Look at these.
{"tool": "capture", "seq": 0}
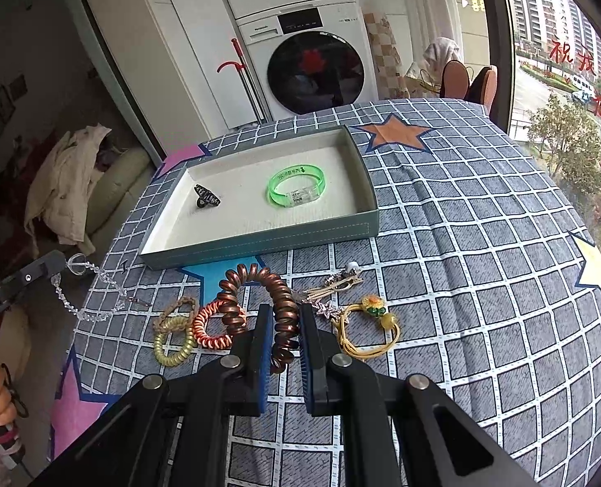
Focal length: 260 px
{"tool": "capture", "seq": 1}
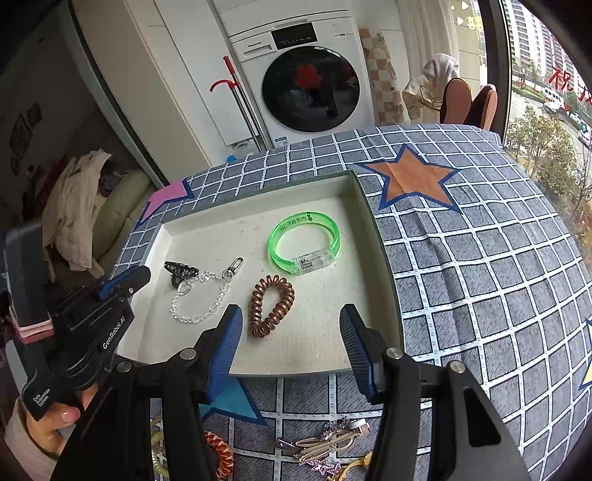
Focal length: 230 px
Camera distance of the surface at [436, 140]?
0.298 m.
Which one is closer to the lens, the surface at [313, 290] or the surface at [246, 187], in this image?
It's the surface at [313, 290].
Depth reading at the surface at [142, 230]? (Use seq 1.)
Around 0.393 m.
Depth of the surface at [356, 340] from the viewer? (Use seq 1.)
Its depth is about 0.090 m.
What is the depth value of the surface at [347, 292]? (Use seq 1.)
It's roughly 0.198 m from the lens.
